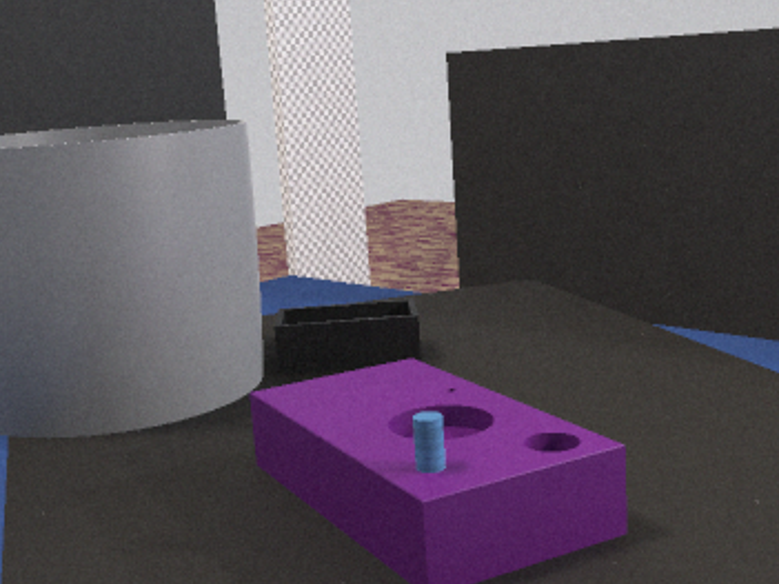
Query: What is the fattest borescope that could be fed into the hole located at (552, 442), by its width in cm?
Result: 2.0 centimeters
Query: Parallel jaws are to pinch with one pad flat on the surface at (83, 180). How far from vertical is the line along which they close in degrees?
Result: 90 degrees
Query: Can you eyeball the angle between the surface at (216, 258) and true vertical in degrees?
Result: 2 degrees
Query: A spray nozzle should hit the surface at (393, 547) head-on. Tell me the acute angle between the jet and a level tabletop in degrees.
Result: 0 degrees
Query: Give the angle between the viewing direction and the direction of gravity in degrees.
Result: 78 degrees
